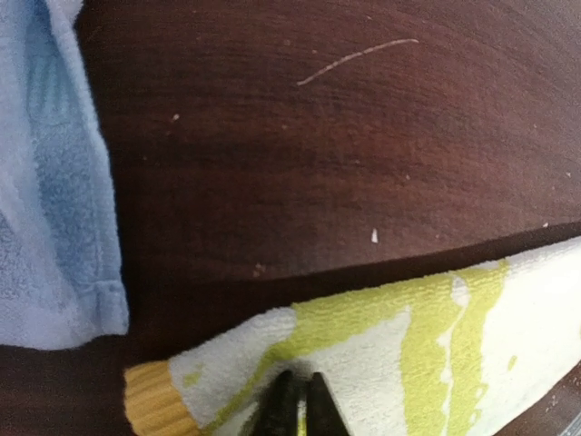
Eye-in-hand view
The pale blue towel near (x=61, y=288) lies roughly 3 inches from the fingertips.
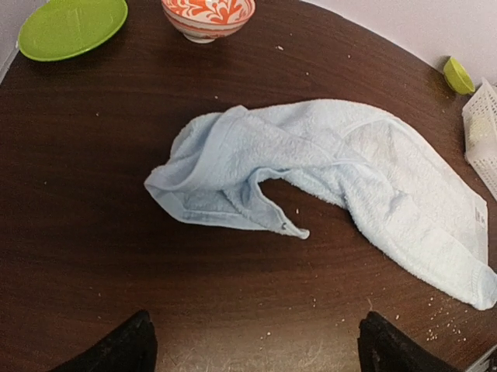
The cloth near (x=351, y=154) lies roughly 10 inches from the fingertips.
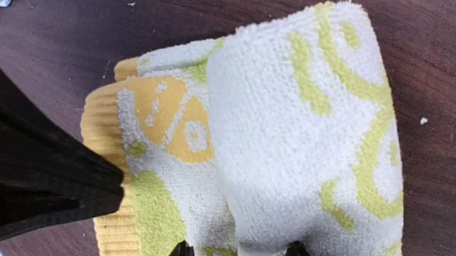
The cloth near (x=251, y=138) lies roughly 2 inches from the fingertips.
